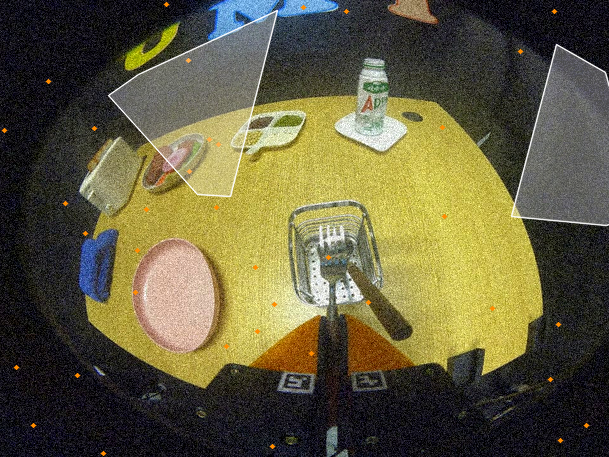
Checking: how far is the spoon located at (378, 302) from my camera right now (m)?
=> 0.120
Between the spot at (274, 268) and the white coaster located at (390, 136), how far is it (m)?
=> 0.366
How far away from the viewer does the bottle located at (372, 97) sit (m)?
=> 0.290
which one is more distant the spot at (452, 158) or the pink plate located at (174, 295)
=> spot at (452, 158)
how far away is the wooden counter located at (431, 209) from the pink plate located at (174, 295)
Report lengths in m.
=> 0.446
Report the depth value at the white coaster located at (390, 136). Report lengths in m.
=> 0.367
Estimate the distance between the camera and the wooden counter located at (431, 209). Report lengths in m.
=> 0.283
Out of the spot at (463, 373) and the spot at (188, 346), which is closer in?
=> spot at (463, 373)
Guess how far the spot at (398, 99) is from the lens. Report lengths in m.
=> 0.464
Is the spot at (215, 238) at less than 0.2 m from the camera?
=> Nope.
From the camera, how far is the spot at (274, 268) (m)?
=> 0.283
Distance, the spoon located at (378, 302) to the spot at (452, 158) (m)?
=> 0.398
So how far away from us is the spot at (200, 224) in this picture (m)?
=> 0.344
